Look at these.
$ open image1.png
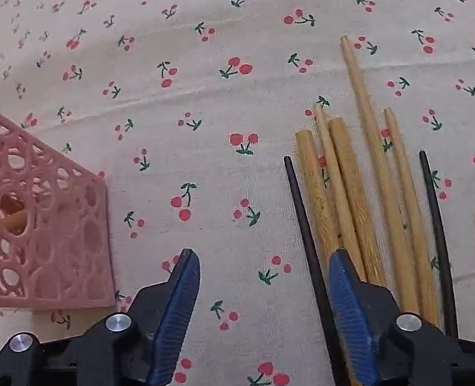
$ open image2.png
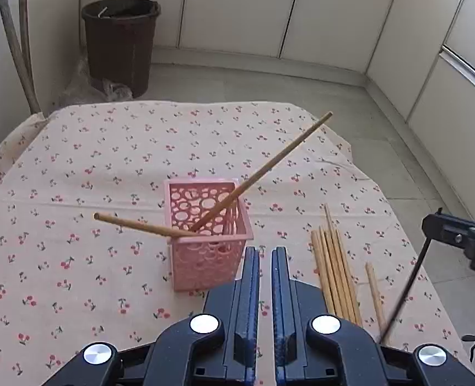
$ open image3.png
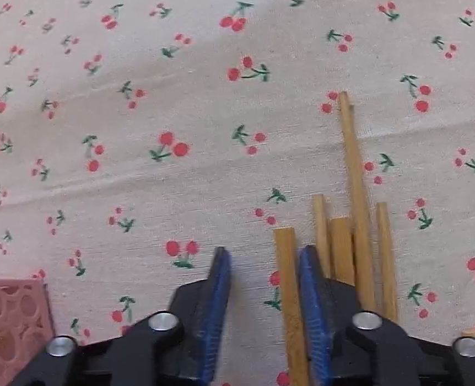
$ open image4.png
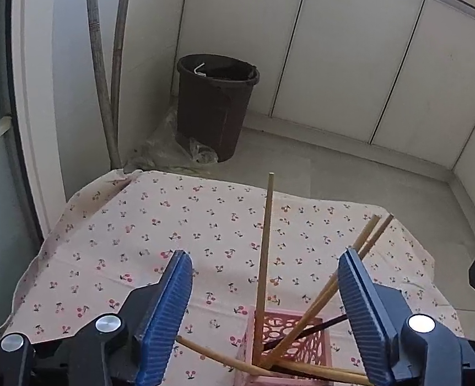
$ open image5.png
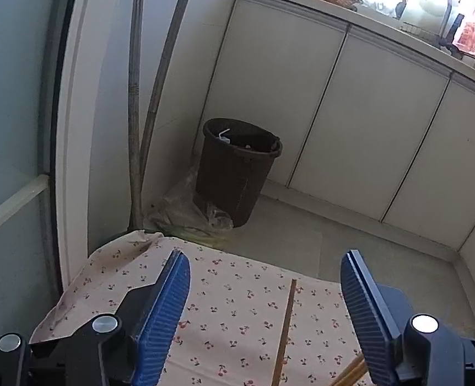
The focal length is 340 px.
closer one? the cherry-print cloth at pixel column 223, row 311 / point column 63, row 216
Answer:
point column 63, row 216
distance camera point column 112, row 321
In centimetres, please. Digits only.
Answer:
8.2
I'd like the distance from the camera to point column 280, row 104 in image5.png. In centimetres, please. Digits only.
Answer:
116.9
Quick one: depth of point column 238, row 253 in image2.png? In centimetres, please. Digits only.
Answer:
32.5
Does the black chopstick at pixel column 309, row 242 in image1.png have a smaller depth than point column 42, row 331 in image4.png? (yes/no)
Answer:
Yes
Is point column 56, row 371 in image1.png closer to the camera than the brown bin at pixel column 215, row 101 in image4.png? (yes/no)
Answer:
Yes
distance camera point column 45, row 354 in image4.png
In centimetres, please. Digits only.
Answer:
7.7
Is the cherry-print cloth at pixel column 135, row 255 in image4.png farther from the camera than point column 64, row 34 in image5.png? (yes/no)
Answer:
Yes
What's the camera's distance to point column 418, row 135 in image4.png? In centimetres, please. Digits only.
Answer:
118.4
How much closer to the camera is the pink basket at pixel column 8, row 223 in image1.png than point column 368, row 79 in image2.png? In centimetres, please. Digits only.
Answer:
126.4
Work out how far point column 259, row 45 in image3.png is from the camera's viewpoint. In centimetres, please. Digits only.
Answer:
14.0
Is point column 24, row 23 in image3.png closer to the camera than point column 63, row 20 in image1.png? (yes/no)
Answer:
Yes
